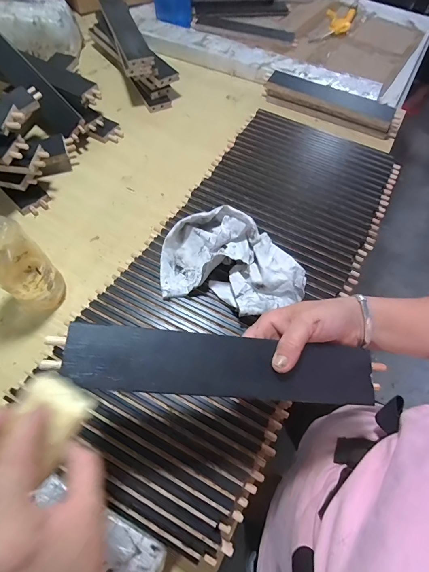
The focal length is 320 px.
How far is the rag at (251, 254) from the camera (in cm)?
45.8
